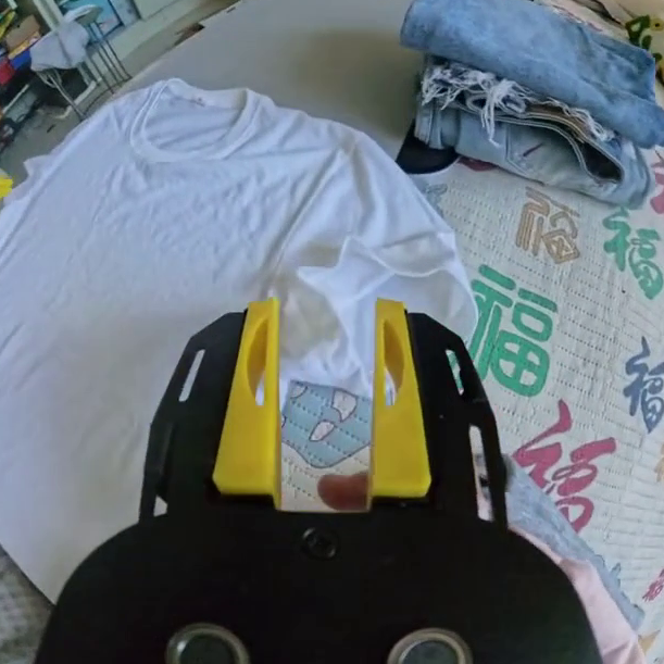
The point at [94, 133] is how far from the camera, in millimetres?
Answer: ~362 mm.
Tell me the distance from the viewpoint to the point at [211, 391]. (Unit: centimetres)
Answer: ~7.9 cm.
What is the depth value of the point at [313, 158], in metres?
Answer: ~0.307 m.
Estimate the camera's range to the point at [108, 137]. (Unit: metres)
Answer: ~0.351 m.
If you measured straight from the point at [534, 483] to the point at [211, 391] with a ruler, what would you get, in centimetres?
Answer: ~27.4 cm.
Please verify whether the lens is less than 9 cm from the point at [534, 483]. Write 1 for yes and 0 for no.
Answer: 0
